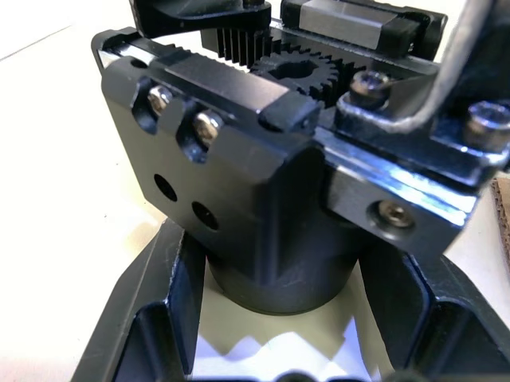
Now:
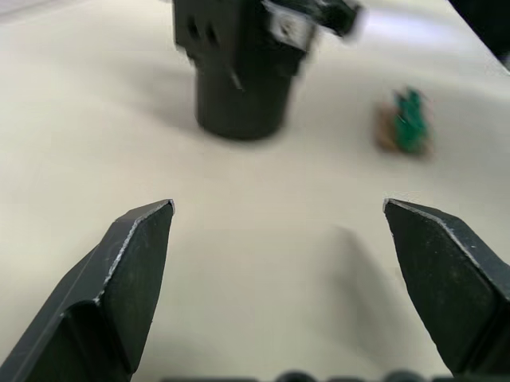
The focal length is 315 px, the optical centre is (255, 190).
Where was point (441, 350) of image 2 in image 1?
on the gripper
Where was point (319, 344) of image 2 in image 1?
out of view
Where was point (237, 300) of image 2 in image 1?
out of view
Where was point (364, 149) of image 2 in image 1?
[506, 280]
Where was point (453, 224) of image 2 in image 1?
on the gripper
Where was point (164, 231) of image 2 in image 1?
on the gripper
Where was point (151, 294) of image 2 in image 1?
on the gripper
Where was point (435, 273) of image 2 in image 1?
on the gripper
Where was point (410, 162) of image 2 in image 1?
out of view
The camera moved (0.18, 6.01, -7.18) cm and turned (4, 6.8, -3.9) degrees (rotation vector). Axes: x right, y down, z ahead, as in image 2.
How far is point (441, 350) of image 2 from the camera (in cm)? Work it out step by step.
Match in image 1: it moves with the camera, so can't triangulate
Estimated depth ~ 7.1 cm
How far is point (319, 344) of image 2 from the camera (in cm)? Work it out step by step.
Match in image 1: out of view, so can't triangulate
Estimated depth ~ 8.9 cm
